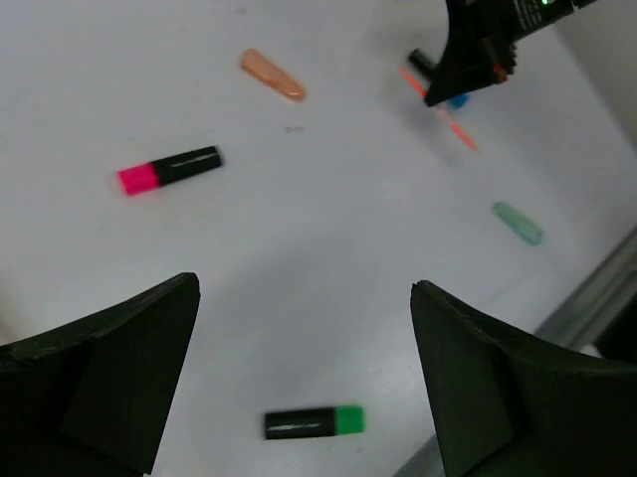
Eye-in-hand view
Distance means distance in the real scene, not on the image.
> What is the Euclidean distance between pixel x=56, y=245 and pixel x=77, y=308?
0.062m.
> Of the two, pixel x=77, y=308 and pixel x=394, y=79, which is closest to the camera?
Pixel x=77, y=308.
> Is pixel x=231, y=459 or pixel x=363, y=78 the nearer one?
Pixel x=231, y=459.
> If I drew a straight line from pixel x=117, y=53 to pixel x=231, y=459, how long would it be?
0.436m.
